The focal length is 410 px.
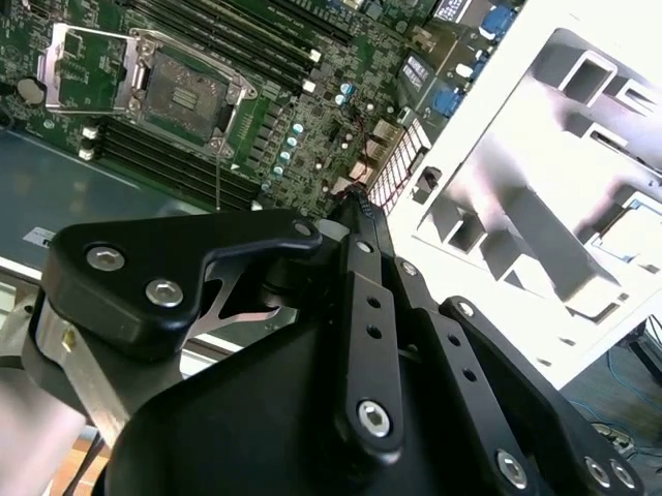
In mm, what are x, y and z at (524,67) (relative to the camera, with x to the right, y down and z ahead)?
(82, -74, 169)

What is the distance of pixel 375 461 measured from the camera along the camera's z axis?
0.197 feet

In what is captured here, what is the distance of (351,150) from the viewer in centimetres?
34.6

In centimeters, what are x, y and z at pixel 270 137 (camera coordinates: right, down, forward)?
(-4.9, -8.9, 34.2)

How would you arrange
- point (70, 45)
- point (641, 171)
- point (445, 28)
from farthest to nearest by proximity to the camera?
point (641, 171), point (70, 45), point (445, 28)

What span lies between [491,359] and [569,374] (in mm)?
496

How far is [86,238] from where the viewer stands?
0.258 feet

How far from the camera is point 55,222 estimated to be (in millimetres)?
285

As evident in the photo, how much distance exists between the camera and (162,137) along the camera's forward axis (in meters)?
0.345

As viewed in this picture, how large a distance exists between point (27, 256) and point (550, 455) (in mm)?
290

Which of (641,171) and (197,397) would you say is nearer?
(197,397)

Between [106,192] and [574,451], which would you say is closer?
[574,451]

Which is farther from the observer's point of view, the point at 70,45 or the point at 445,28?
the point at 70,45

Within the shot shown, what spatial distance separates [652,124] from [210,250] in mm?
399

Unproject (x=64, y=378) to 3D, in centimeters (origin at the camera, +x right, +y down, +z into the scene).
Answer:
(-5.5, 2.8, 8.4)

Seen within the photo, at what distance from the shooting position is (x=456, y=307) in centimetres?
11.8

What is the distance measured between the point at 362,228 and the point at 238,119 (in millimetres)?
233

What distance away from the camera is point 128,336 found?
70 millimetres

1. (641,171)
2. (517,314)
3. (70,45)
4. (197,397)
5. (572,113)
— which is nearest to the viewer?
(197,397)

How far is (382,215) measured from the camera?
0.532 ft

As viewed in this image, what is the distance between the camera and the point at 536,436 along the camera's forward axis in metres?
0.090

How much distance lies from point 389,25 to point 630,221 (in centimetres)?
27.9

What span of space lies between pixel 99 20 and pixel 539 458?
372mm
